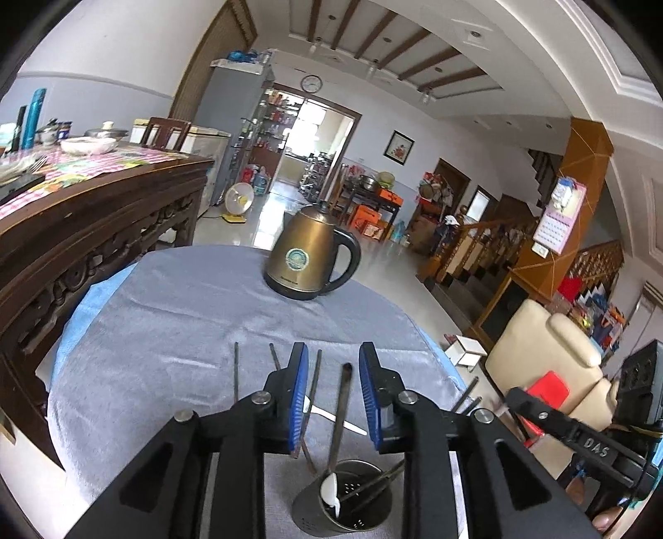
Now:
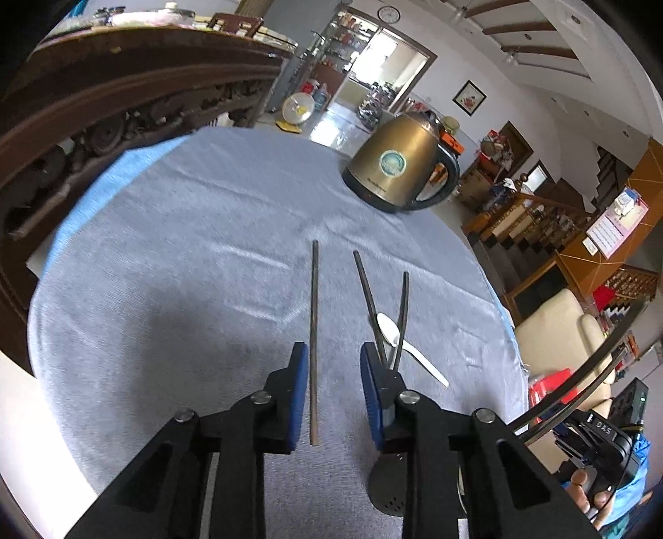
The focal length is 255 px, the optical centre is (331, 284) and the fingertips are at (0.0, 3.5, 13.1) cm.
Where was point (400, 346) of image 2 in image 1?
[311, 411]
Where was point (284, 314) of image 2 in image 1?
[214, 400]
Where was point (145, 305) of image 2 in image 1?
[124, 401]
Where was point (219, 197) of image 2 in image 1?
[162, 320]
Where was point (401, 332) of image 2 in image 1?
[311, 401]
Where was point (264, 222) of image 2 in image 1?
[196, 334]
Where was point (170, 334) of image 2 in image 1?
[142, 418]
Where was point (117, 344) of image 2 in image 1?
[109, 426]
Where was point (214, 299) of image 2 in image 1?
[167, 395]
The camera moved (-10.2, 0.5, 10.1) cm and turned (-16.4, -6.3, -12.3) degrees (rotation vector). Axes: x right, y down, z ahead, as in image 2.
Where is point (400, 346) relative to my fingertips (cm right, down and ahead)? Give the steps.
In image 1: (311, 411)
Lens distortion: too large to triangulate
Depth ≈ 28.6 cm
Right of the camera ≈ 8.2 cm
Down from the camera ≈ 7.3 cm
Offset = (right, down, depth) − fingertips = (8.2, 7.3, 28.6) − (0.0, 3.5, 13.1) = (8.2, 3.8, 15.5) cm
Between the fingers? no
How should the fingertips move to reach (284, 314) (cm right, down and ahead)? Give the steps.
In image 1: (214, 400)
Lens distortion: too large to triangulate
Depth ≈ 24.5 cm
Right of the camera = (x − centre x) × depth ÷ focal length = (284 − 331) × 24.5 ÷ 255 = -4.5 cm
Down from the camera = (y − centre y) × depth ÷ focal length = (314 − 284) × 24.5 ÷ 255 = 2.9 cm
Offset = (right, down, depth) − fingertips = (-4.5, 2.9, 24.5) − (0.0, 3.5, 13.1) = (-4.5, -0.6, 11.4) cm
Between the fingers? no
